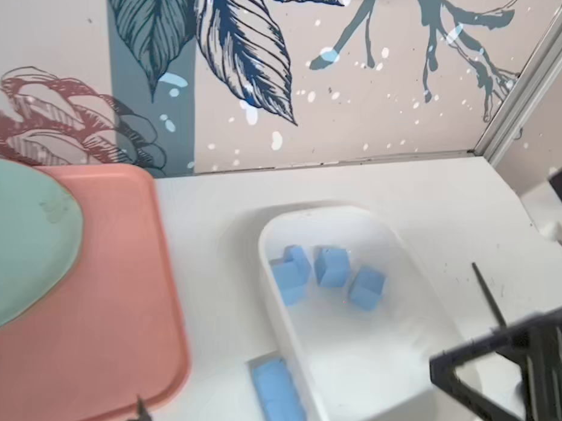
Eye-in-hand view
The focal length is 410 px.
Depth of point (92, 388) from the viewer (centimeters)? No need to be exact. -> The depth is 35 centimeters.
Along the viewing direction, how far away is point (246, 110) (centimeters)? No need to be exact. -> 54 centimeters or so.
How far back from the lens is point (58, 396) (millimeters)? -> It's 343 millimeters away.
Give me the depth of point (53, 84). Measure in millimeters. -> Close to 444 millimeters.
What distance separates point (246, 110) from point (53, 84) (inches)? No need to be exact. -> Straight line: 8 inches.
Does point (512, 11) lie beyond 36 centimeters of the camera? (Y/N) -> Y.
